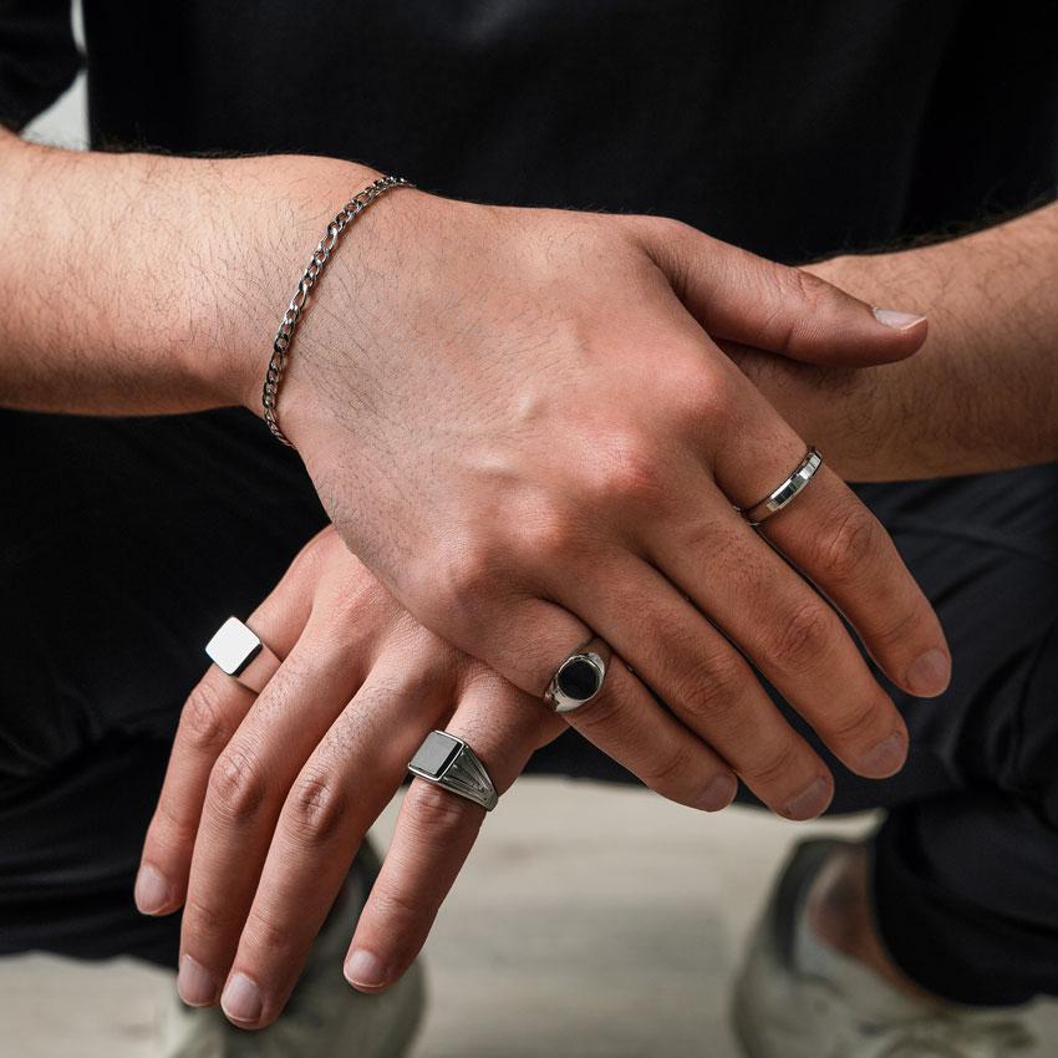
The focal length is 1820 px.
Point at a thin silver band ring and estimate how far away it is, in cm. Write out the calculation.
Position in the image: (783, 491)
Opposite edges: (748, 522), (822, 456)
Apparent span = √((822 − 748)² + (522 − 456)²) = 99 px
Real span ≈ 2.2 cm
Distance = focal length × real span ÷ apparent span = 1820 × 2.2 ÷ 99 = 40.4 cm
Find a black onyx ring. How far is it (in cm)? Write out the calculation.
Position in the image: (579, 677)
Opposite edges: (554, 710), (605, 644)
Apparent span = √((605 − 554)² + (710 − 644)²) = 83 px
Real span ≈ 1.9 cm
Distance = focal length × real span ÷ apparent span = 1820 × 1.9 ÷ 83 = 41.7 cm
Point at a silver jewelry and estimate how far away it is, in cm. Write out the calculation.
Position in the image: (306, 289)
Opposite edges: (264, 418), (381, 177)
Apparent span = √((381 − 264)² + (418 − 177)²) = 268 px
Real span ≈ 6.2 cm
Distance = focal length × real span ÷ apparent span = 1820 × 6.2 ÷ 268 = 42.1 cm
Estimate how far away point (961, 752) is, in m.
0.533
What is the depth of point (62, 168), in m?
0.458
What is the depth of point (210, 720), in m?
0.457
